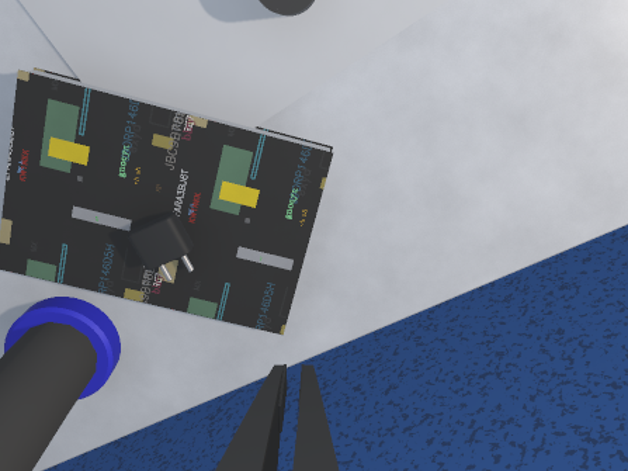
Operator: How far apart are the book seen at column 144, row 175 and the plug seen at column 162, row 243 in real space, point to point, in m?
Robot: 0.054 m
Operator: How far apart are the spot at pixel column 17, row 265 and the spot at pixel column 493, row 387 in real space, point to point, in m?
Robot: 0.545 m
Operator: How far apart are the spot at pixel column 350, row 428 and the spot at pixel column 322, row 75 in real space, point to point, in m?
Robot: 0.511 m
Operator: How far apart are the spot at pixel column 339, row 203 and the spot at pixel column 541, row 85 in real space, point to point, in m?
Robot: 0.182 m
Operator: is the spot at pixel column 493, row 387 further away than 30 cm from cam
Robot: Yes
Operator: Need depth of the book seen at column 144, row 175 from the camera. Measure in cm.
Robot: 43.6 cm
